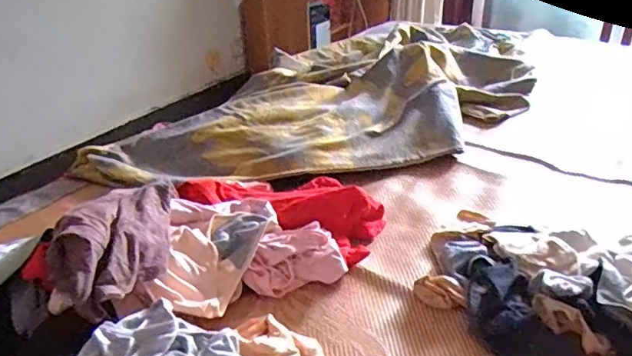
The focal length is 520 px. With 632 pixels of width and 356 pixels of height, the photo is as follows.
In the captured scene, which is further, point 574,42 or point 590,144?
point 574,42

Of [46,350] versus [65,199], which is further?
[65,199]

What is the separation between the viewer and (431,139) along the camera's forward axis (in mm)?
1069

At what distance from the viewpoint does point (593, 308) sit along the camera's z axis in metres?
0.663

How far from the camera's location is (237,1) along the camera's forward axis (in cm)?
280.5

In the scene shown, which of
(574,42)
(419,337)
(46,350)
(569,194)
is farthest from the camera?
(574,42)

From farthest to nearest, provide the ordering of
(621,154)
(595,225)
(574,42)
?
1. (574,42)
2. (621,154)
3. (595,225)

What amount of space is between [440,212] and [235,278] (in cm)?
37.6

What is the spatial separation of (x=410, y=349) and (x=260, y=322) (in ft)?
0.629

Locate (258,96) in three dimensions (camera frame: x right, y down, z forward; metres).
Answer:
(-0.130, -0.184, 1.174)

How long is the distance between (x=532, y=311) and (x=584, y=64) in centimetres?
113.6

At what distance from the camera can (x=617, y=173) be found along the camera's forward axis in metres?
1.003

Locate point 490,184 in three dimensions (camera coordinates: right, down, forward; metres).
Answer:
(0.330, 0.013, 0.980)

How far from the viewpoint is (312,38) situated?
8.615 feet

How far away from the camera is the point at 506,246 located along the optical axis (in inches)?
30.19

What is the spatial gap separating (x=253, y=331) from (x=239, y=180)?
14.02 inches

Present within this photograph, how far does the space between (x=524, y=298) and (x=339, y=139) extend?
1.633 ft

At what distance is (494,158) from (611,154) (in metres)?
0.251

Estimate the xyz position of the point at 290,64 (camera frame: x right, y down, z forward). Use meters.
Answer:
(-0.064, -0.288, 1.315)

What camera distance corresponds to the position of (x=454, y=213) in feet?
2.934

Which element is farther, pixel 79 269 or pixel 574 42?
pixel 574 42

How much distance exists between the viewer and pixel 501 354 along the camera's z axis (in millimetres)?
630

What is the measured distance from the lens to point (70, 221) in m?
0.624
